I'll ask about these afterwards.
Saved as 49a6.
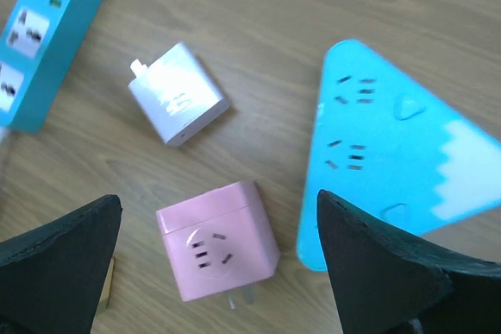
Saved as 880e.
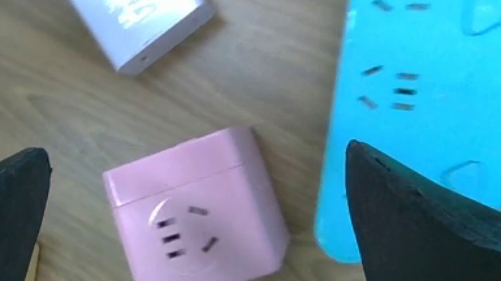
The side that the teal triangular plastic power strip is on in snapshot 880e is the right.
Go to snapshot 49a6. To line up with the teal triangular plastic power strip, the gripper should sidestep right.
